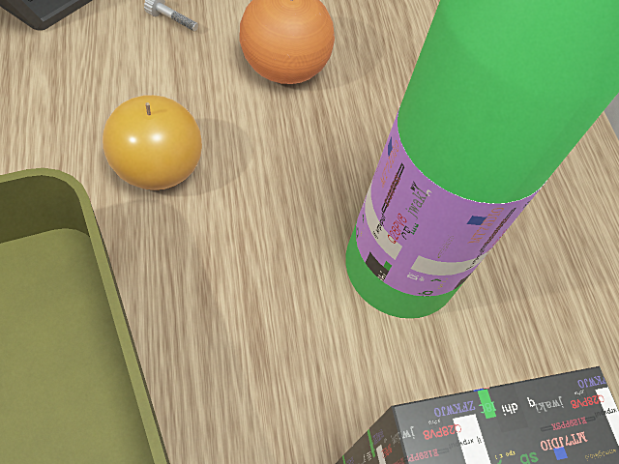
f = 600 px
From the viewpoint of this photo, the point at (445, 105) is 10.3 inches away.
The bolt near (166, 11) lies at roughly 21.0 inches from the camera.
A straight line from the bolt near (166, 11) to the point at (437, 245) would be 13.5 inches long.
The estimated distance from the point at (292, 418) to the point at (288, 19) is 11.6 inches.
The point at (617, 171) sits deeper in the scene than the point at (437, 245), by 7.5 inches.
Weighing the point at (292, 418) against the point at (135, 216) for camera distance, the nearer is the point at (292, 418).
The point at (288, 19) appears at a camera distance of 18.4 inches.
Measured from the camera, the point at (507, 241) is 18.6 inches away.
